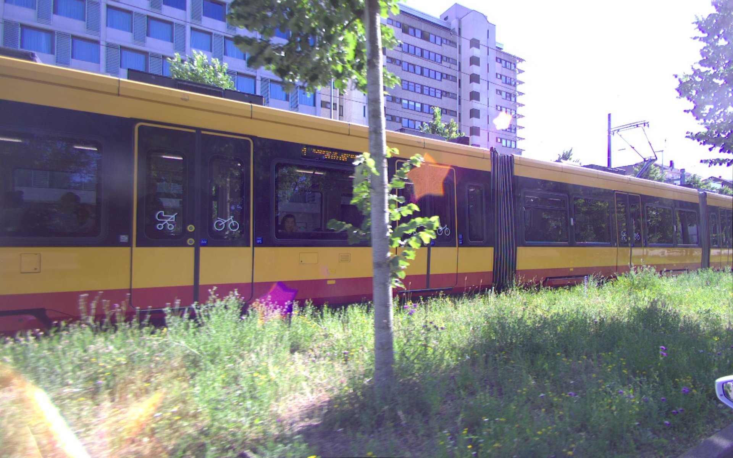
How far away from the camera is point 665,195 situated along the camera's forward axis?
12.9 m

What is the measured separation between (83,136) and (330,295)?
3.96m

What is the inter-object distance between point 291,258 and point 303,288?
51 cm

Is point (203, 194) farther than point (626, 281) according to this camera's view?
No

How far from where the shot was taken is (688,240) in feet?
45.1

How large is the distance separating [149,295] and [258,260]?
1452 millimetres

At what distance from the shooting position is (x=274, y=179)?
23.3 ft

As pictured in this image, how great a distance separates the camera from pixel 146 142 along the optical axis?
488cm

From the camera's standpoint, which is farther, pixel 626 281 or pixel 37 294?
pixel 626 281

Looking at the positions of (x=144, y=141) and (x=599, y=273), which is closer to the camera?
(x=144, y=141)

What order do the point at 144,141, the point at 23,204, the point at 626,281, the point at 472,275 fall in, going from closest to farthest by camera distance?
the point at 23,204
the point at 144,141
the point at 472,275
the point at 626,281

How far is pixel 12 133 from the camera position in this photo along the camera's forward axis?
14.1 ft

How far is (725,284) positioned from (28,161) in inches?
544

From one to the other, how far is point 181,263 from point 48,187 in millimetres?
1660

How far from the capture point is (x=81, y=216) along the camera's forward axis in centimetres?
500

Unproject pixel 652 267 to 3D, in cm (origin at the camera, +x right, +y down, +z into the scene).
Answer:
(762, 92, 1013)

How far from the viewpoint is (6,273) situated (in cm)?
417

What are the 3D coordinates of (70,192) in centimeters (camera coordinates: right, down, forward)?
(-392, -50, 493)

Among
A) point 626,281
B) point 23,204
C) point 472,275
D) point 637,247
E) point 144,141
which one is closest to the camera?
point 23,204

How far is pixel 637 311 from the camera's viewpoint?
6.06 metres

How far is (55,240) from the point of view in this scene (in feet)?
14.5

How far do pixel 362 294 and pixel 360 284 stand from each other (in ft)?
0.63

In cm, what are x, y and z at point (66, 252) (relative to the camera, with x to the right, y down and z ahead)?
(-358, 24, 444)
